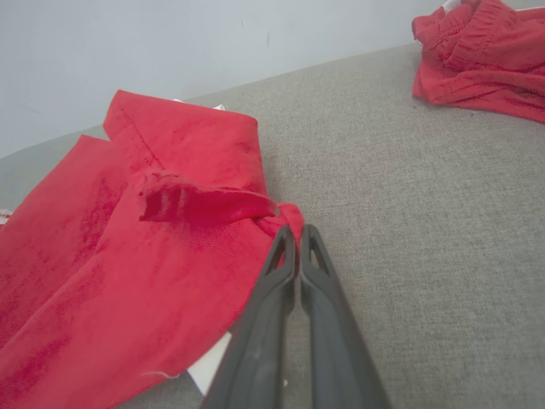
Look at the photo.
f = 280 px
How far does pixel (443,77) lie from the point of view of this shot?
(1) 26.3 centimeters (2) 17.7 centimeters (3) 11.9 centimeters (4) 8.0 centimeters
(2)
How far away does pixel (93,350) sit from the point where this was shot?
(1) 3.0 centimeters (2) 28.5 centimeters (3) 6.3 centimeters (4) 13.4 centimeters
(4)
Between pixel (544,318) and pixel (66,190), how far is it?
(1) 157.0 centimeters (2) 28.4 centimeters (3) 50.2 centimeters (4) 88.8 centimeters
(2)
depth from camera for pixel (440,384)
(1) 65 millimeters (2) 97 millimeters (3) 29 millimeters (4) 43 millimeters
(2)
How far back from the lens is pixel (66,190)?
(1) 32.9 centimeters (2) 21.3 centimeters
(2)
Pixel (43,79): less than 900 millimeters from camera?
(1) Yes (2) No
(1)
